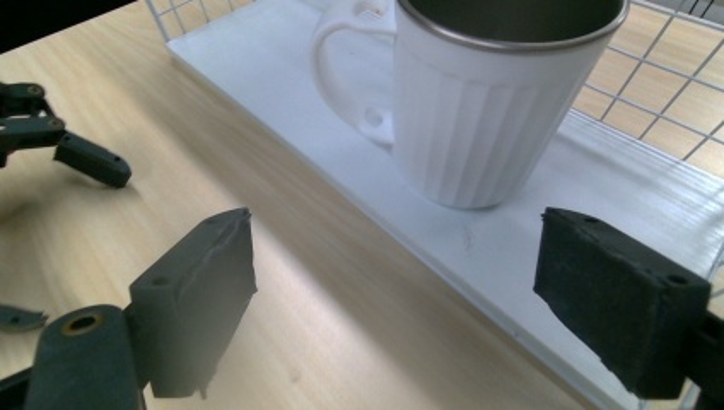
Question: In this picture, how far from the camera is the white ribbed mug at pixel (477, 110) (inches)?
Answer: 5.6 in.

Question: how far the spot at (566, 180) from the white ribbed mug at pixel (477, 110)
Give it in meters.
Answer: 0.107 m.

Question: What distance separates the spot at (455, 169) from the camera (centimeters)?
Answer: 17.5 cm.

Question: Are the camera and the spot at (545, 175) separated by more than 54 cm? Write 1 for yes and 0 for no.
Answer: 0

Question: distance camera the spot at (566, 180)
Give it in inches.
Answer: 8.5 in.

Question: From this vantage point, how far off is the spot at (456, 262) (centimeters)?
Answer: 18.7 cm.

